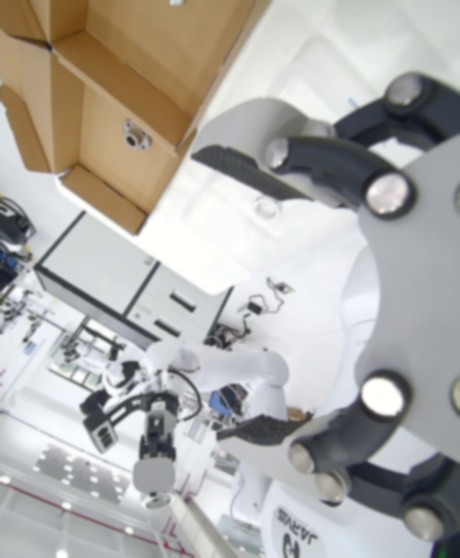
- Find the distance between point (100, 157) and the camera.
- Point (100, 157) sits about 57.1 centimetres away.
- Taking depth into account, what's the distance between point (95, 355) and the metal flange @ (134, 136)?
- Estimated: 152.8 centimetres.
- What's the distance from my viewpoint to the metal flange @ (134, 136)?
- Estimated at 46.0 centimetres.
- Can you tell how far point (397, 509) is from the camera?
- Roughly 6.3 centimetres.
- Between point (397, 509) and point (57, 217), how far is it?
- Estimated: 327.5 centimetres.
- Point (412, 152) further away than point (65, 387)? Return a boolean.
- false
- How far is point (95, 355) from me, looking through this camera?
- The camera is 160.1 centimetres from point (95, 355).
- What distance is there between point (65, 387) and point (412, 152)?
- roughly 505.4 centimetres
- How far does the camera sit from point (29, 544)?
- Looks like 293.5 centimetres.
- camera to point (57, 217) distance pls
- It's 266.7 centimetres away.
